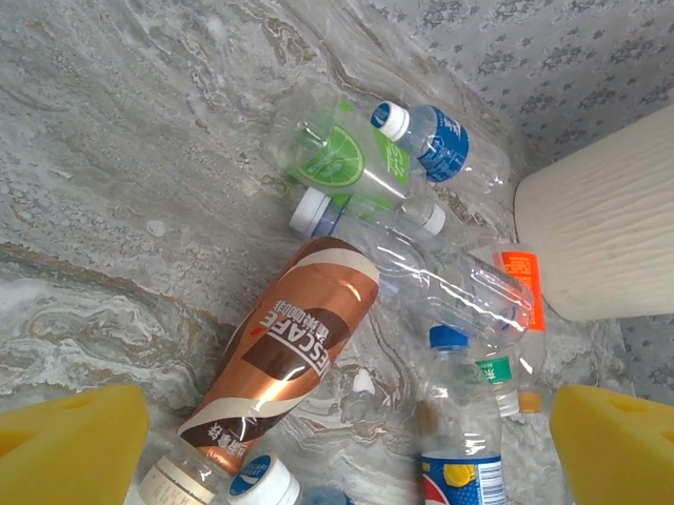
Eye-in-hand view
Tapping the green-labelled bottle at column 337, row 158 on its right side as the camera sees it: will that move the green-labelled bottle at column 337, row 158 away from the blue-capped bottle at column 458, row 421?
yes

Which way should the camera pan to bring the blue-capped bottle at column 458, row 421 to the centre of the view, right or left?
right

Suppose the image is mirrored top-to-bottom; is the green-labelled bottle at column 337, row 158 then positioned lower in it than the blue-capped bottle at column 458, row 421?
yes

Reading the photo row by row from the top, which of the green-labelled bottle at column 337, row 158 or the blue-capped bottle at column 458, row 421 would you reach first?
the green-labelled bottle

